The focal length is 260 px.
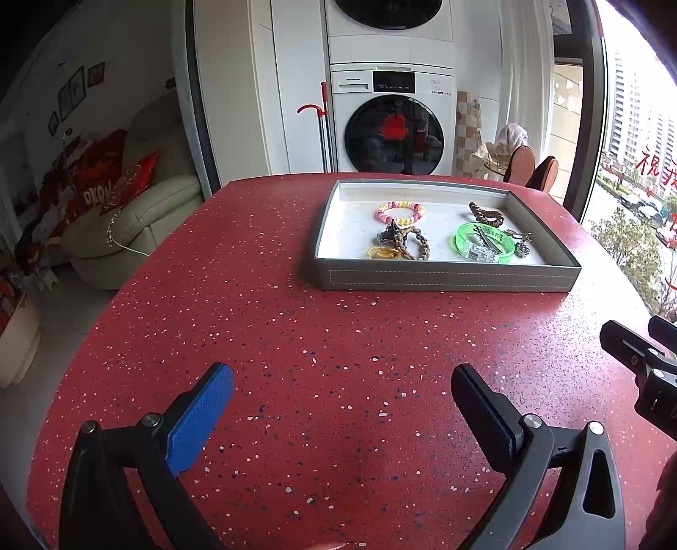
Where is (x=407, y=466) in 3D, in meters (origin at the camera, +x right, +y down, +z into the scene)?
(0.039, 0.106, 0.127)

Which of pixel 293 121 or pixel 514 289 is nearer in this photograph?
pixel 514 289

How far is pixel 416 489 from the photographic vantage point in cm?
11.5

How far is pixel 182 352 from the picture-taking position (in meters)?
0.20

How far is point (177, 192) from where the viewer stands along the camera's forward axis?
91.8cm

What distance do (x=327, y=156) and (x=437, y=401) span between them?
1.10 metres

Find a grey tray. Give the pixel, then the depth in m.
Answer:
(444, 281), 0.225 m

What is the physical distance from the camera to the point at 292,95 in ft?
3.33

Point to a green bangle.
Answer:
(481, 246)

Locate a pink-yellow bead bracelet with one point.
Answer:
[399,212]

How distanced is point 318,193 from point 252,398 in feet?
1.20

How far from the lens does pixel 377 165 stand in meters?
1.21

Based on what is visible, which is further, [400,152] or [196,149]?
[400,152]

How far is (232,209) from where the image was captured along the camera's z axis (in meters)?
0.42

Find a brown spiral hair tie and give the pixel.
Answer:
(486,213)

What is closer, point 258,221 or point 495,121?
point 258,221

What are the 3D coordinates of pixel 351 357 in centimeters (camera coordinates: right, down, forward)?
(0.8, 5.1, 19.1)

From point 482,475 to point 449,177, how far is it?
0.52 meters

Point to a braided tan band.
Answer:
[413, 247]

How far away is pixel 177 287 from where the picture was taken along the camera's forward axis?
0.886ft

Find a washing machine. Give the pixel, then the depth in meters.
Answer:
(391,123), 1.052 meters

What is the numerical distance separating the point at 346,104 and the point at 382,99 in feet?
0.57

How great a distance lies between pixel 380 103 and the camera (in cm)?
98.8
